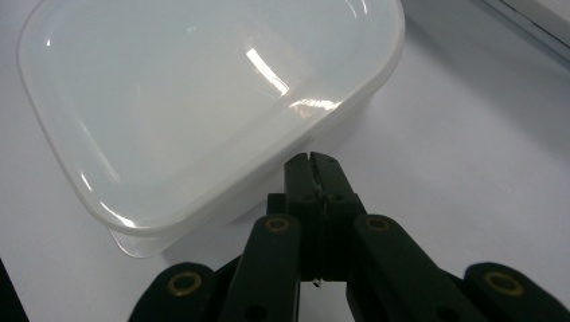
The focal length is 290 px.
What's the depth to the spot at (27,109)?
18.5 cm or so.
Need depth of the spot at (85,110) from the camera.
It's 17.3 cm away.
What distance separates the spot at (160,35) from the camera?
18.2 cm.
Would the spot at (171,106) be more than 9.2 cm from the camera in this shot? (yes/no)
yes
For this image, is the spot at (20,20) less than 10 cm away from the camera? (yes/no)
no
